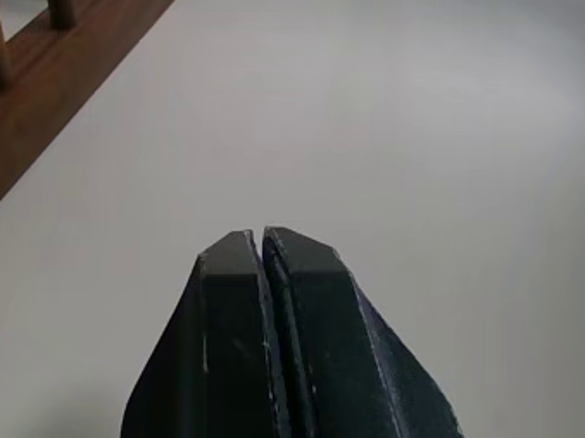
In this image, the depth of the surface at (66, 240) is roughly 17.2 centimeters.
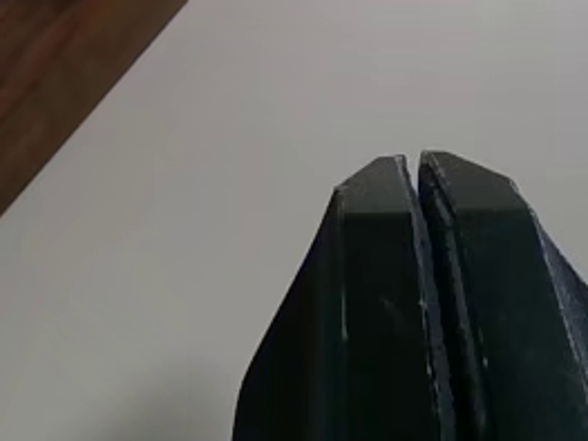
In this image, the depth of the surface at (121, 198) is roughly 17.8 centimeters.
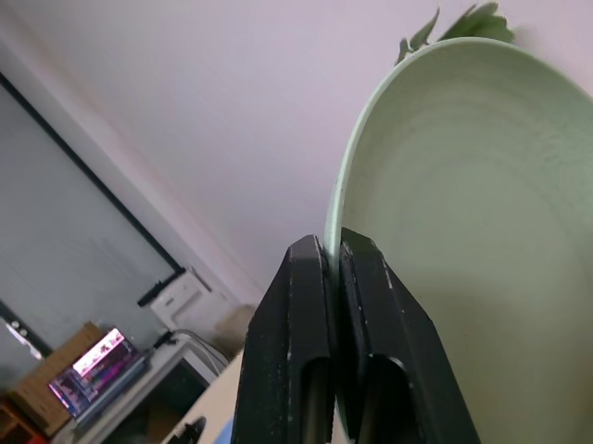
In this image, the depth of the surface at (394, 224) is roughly 12.3 centimeters.
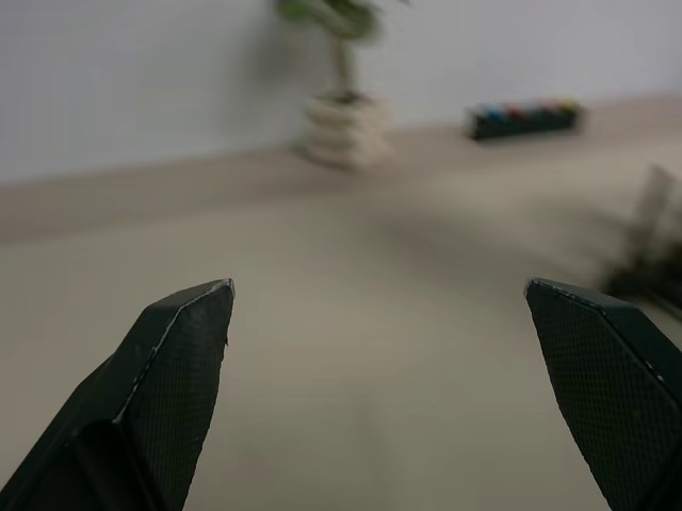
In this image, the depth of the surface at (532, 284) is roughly 10.0 centimeters.
